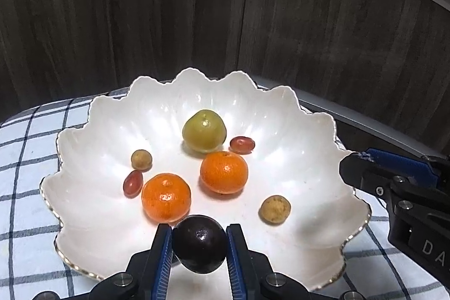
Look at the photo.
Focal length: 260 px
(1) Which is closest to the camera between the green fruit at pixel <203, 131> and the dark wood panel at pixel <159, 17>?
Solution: the green fruit
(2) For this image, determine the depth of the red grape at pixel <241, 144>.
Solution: 29.1 cm
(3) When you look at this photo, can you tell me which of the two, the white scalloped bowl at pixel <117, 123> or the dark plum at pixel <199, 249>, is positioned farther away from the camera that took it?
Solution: the white scalloped bowl
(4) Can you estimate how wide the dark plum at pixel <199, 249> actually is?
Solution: 2.7 cm
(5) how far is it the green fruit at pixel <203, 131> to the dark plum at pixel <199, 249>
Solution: 17.5 cm
